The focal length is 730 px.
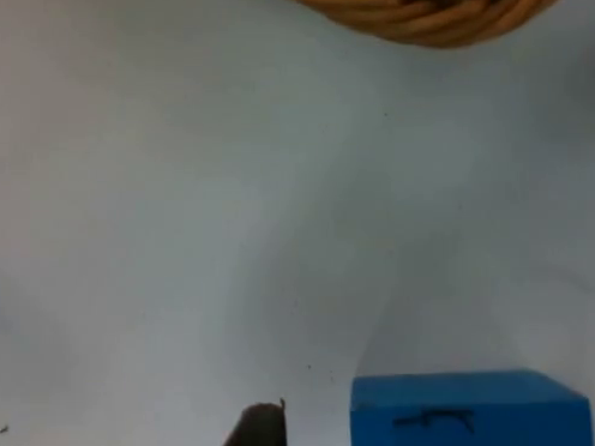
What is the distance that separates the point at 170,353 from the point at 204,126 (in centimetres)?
6.5

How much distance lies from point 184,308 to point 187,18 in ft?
0.27

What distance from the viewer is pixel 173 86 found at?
0.21 m

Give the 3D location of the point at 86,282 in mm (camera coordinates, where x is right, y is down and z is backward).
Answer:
(-59, 17, -208)

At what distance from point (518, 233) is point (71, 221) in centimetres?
12.5

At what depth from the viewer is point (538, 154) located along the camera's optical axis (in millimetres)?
201

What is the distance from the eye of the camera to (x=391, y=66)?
20.7 cm

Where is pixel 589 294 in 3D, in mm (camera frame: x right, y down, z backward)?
(79, 19, -196)

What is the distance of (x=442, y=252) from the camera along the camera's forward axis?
0.20 meters

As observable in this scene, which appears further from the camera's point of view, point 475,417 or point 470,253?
point 470,253

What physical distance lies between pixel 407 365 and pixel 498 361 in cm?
2.5

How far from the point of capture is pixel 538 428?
147mm

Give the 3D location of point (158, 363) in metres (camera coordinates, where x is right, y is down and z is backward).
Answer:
(-0.039, 0.039, -0.204)

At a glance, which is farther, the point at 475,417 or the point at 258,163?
the point at 258,163

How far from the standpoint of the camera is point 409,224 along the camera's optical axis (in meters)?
0.20

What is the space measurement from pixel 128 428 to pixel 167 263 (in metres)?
0.05

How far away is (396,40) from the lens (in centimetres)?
14.8

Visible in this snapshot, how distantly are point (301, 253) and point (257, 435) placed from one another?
0.336 ft

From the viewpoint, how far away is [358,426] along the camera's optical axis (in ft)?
0.49

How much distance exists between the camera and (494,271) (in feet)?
0.65
